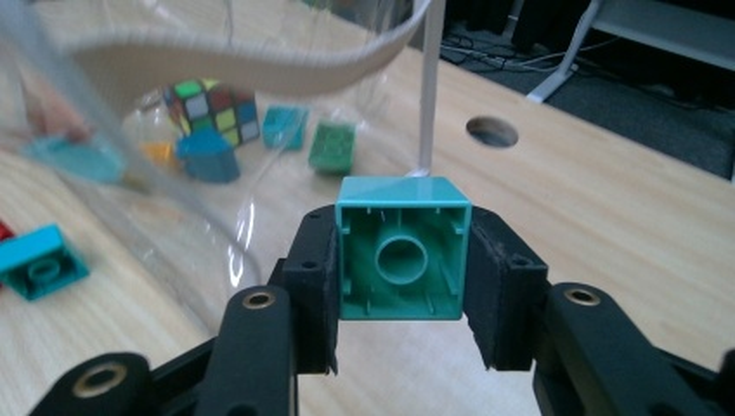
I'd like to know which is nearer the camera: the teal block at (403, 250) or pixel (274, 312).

pixel (274, 312)

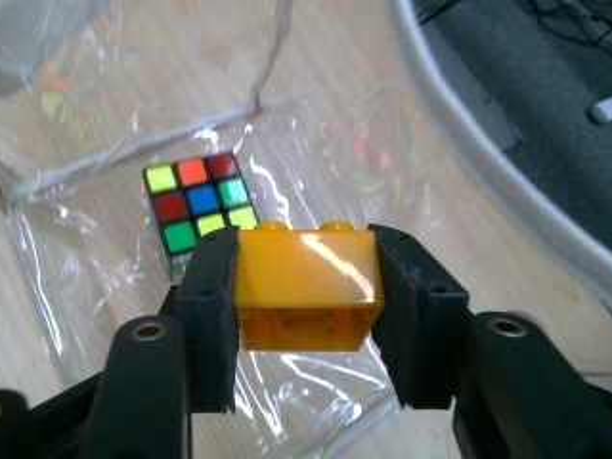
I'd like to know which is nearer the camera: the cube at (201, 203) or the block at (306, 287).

block

